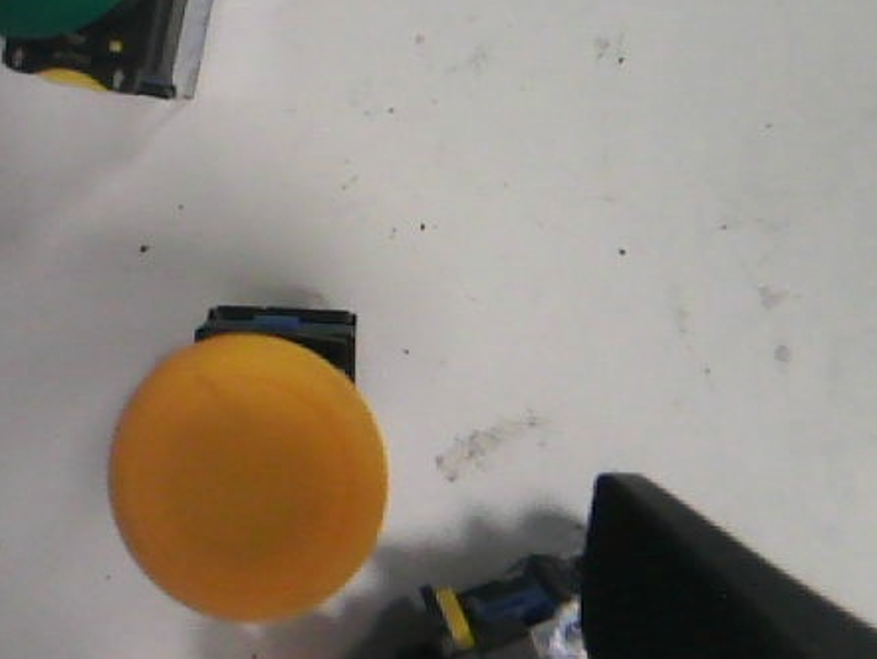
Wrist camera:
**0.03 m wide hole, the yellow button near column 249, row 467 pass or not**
no

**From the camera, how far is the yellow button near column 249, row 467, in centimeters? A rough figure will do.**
14 cm

